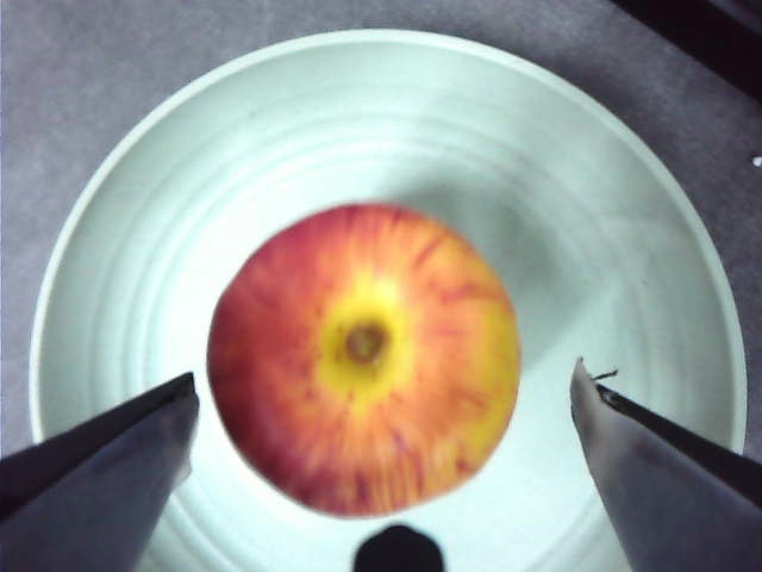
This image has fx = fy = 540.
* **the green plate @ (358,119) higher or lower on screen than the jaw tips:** Higher.
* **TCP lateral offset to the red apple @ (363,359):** Left 0.5cm.
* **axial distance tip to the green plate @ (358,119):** 6.1cm.
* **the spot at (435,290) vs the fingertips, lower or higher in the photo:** Higher.
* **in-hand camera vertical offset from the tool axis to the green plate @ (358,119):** Up 6.0cm.
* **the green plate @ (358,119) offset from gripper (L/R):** Left 1.0cm.
